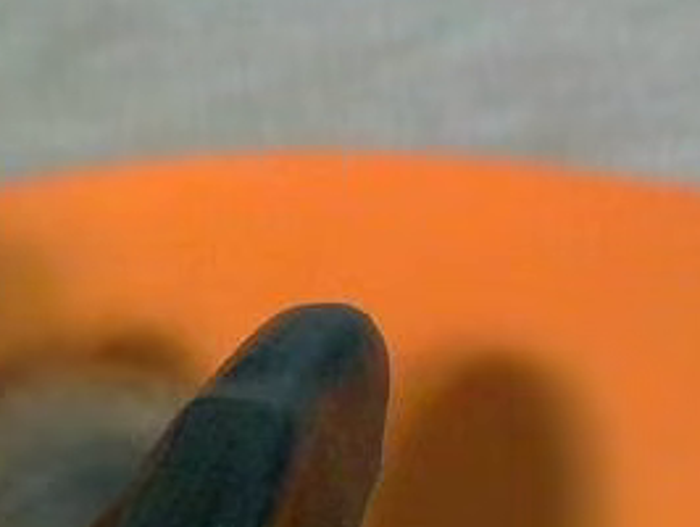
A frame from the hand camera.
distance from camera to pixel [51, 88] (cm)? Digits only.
21.0

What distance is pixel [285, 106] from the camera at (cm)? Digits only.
20.0

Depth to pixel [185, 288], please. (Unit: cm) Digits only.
16.4

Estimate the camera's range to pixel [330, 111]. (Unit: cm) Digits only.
19.8

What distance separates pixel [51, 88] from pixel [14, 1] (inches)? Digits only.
1.3

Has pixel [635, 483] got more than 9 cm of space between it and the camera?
Yes

